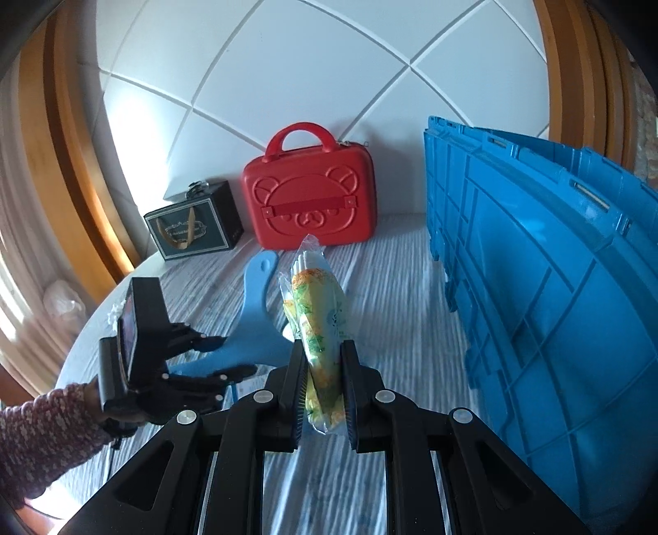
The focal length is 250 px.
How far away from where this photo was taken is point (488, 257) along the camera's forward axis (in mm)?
194

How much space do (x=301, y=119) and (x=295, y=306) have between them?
2.058ft

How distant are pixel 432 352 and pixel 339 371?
1.035ft

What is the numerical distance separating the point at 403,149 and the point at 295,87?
33.3cm

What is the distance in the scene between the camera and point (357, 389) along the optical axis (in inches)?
2.99

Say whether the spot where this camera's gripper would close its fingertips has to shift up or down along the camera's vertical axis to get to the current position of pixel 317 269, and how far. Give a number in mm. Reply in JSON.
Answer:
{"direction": "up", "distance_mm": 42}

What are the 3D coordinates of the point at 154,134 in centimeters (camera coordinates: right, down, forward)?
(-53.4, -46.4, 56.7)

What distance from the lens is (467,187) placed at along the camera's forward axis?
22.1cm

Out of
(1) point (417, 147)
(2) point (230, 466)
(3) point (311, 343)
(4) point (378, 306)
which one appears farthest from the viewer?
(1) point (417, 147)

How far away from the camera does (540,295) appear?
116 millimetres

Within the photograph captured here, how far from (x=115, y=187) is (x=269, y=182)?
2.335ft

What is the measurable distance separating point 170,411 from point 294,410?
6.74 inches

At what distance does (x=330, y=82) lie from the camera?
49.3 centimetres

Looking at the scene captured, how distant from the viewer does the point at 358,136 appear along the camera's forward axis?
23.11 inches

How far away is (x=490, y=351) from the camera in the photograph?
188mm

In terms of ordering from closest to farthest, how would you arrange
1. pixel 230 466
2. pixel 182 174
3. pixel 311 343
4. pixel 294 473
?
1. pixel 230 466
2. pixel 311 343
3. pixel 294 473
4. pixel 182 174

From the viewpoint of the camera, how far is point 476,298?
222mm

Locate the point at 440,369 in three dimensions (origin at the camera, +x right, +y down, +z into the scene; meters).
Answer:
(0.174, 0.131, 0.334)

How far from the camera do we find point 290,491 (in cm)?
23.2

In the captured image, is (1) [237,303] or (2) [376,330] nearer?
(2) [376,330]

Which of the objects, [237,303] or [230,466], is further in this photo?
[237,303]

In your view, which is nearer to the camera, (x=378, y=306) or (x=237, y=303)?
(x=378, y=306)

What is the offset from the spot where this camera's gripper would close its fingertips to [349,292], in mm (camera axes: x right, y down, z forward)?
(49, -15, 366)

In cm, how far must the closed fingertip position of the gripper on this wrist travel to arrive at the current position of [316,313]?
3.1

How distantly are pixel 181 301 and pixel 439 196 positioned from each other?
0.599 metres

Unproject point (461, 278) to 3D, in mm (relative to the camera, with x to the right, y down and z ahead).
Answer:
(163, -4, 271)

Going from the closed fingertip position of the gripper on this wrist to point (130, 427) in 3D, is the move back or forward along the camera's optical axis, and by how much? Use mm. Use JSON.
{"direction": "forward", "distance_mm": 20}
